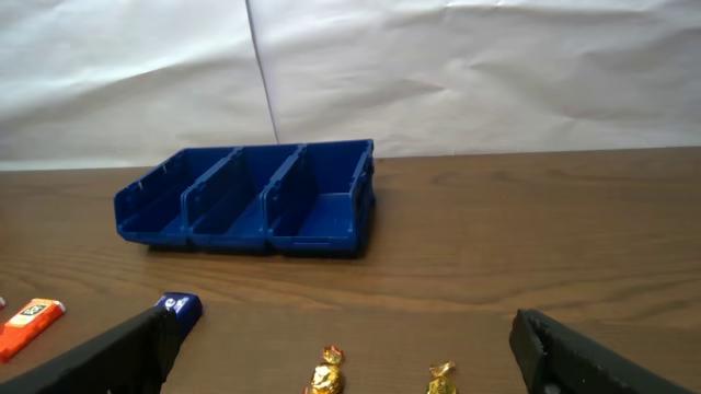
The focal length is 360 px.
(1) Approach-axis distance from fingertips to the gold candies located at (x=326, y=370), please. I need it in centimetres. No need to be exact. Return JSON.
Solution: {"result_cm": 10}
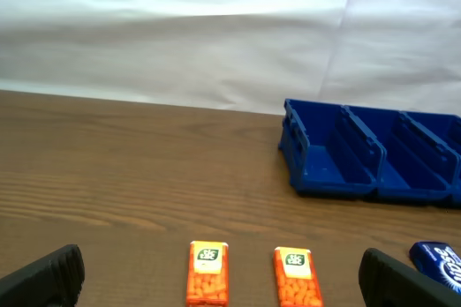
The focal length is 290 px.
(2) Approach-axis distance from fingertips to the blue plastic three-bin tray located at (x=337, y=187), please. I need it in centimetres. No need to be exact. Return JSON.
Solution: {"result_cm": 25}
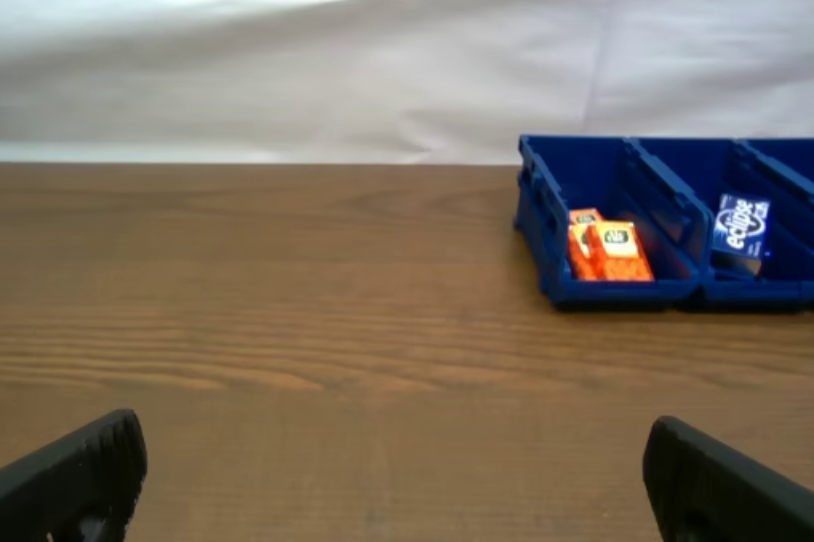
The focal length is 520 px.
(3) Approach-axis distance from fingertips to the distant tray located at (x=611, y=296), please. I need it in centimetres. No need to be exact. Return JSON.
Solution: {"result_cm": 25}
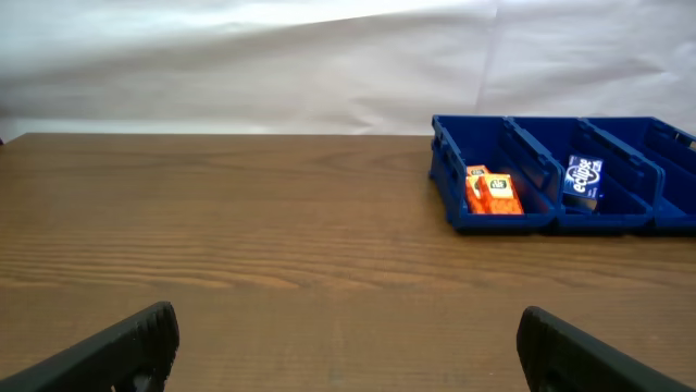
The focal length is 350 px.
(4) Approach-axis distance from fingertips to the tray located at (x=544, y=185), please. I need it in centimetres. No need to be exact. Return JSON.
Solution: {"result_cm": 27}
